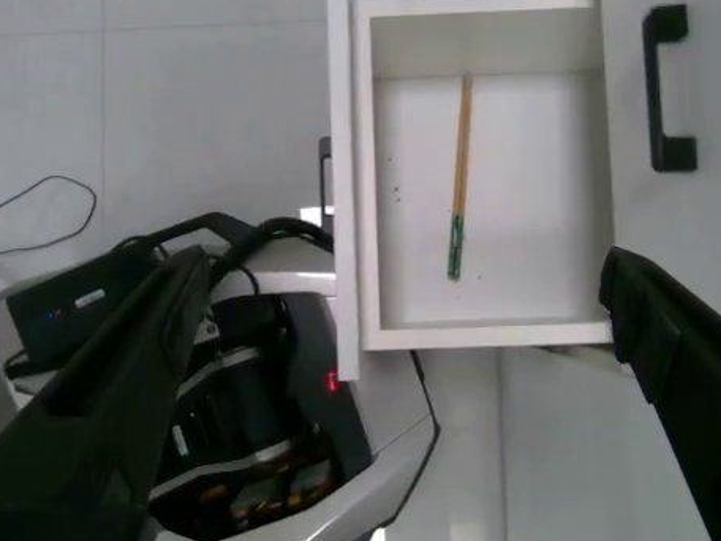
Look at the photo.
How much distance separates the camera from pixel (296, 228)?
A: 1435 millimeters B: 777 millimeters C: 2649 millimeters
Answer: B
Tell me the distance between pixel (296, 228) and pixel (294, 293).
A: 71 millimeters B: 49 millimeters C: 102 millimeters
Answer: C
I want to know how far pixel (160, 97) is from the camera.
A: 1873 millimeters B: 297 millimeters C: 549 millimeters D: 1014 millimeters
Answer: D
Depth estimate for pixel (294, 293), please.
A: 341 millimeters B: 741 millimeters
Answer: B
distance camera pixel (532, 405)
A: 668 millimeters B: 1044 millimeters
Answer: A
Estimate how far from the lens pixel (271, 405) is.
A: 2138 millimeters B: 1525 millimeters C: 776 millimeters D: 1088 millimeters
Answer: C
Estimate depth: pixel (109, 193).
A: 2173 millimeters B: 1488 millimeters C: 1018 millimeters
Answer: C
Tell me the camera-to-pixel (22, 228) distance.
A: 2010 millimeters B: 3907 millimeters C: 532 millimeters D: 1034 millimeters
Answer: D
